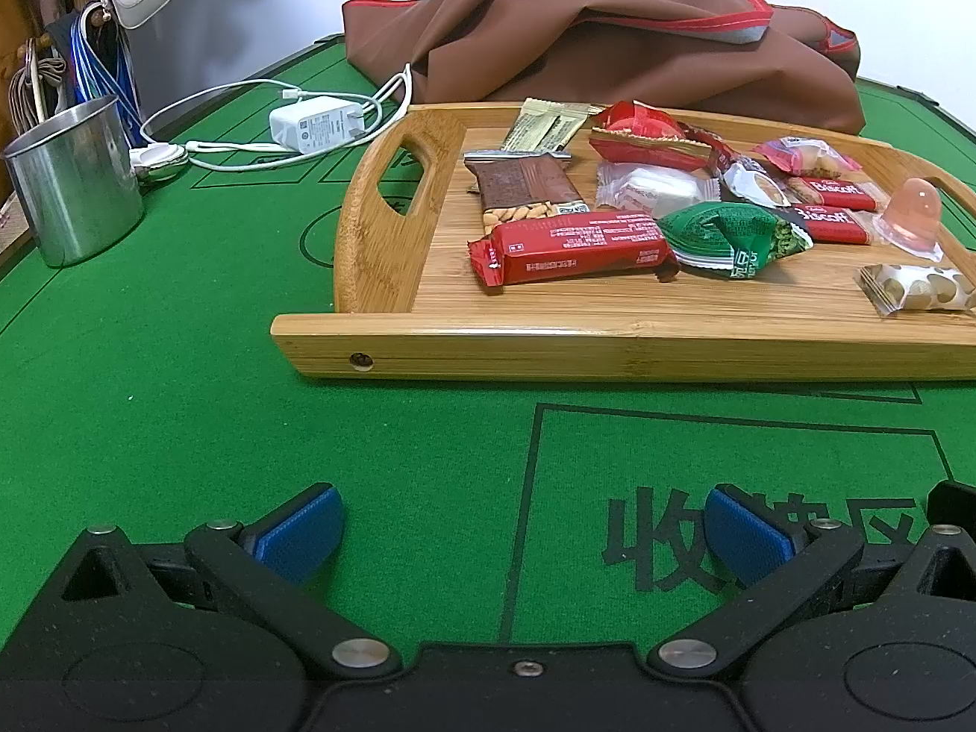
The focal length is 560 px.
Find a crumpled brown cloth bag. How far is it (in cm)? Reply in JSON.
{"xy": [606, 36], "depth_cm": 33.9}
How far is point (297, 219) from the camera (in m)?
0.290
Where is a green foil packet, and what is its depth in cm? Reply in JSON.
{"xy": [733, 245], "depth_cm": 21.6}
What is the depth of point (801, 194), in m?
0.289
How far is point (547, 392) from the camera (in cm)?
19.2
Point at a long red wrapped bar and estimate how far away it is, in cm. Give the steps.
Position in the image: (576, 249)
Opposite edges: (469, 252), (666, 243)
Apparent size = √((666 - 469)² + (252 - 243)²) = 197 px
Physical size ≈ 7.9 cm
Distance from the camera = focal length · physical size / apparent size = 560 · 7.9 / 197 = 22.5 cm
